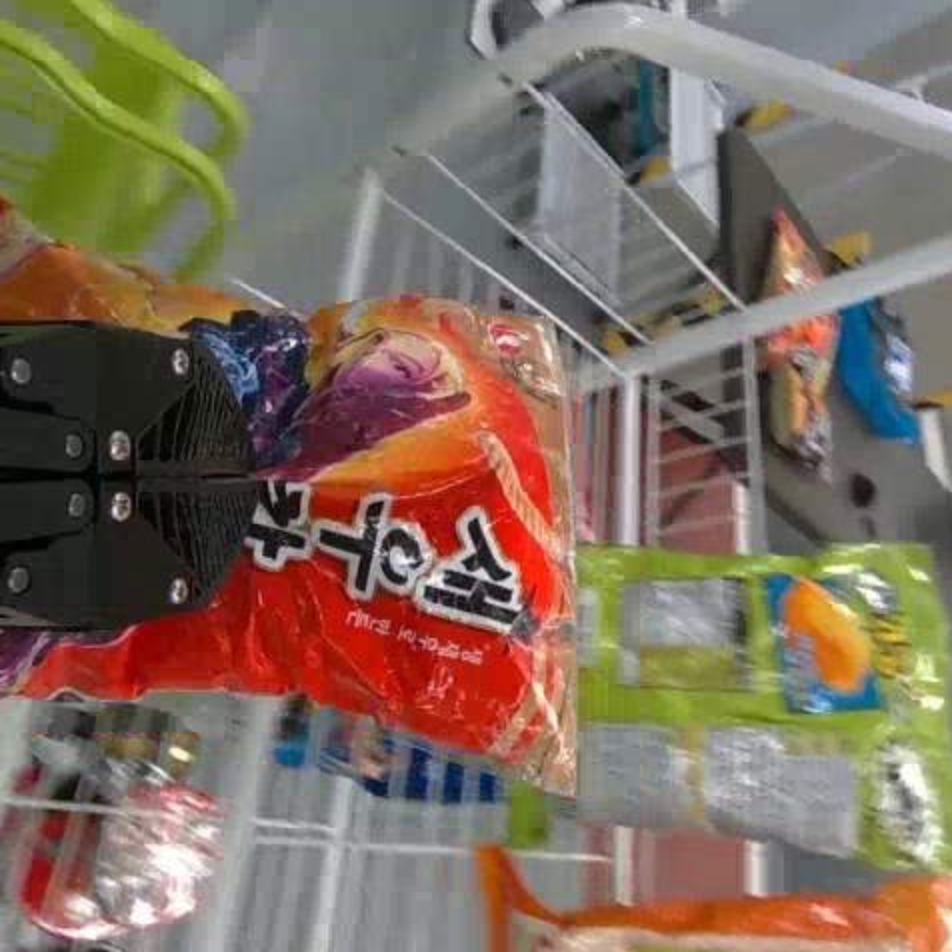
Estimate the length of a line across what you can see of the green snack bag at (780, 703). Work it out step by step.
Physical size ≈ 13.5 cm
Edges: (779, 839), (782, 557)
Apparent size = √((782 - 779)² + (839 - 557)²) = 282 px
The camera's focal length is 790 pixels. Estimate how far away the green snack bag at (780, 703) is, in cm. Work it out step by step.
Distance from the camera = focal length · physical size / apparent size = 790 · 13.5 / 282 = 37.8 cm
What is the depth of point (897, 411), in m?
1.687
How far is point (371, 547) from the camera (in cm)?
20.3
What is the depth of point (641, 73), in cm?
276.0
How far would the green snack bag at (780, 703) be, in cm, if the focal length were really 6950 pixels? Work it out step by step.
Distance from the camera = focal length · physical size / apparent size = 6950 · 13.5 / 282 = 332.7 cm
